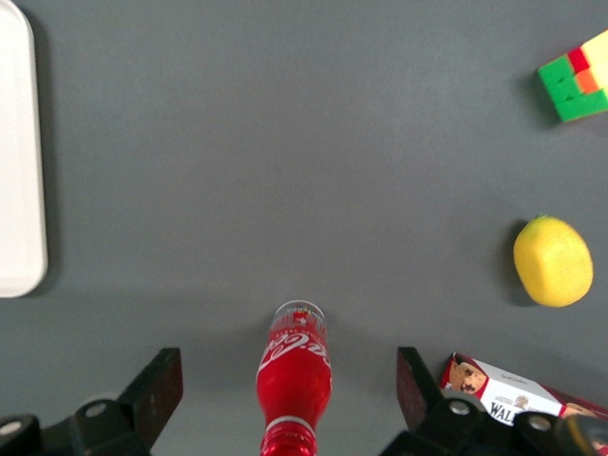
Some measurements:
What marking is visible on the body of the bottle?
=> White, flowing script lettering is visible on the red body of the bottle.
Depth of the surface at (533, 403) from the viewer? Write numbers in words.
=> Thirty-three centimetres
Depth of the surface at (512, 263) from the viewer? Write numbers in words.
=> Thirty-five centimetres
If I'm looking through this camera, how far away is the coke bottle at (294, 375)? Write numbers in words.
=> Twenty-three centimetres
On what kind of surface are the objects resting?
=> The objects are resting on a plain, flat grey surface.
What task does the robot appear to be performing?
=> The gripper appears to be positioned to grasp a red bottle, or to have just released it.
